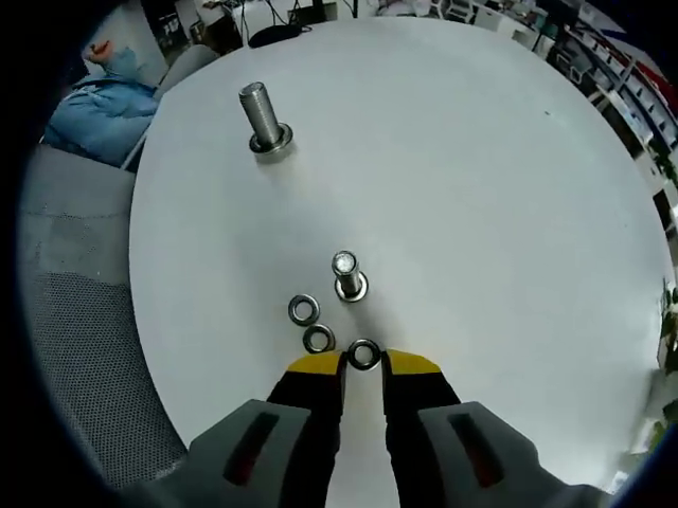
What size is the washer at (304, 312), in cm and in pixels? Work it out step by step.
Physical size ≈ 1.9 cm
Edges: (304, 294), (304, 325)
Size in pixels = 325 - 294 = 31 px
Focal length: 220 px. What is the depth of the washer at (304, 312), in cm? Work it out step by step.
Depth = focal length * physical size / size in pixels = 220 * 1.9 / 31 = 13.5 cm
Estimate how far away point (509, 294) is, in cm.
13.0
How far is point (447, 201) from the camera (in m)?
0.15
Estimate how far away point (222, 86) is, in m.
0.22
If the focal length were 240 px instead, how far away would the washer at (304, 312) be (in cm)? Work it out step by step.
Depth = focal length * physical size / size in pixels = 240 * 1.9 / 31 = 14.7 cm
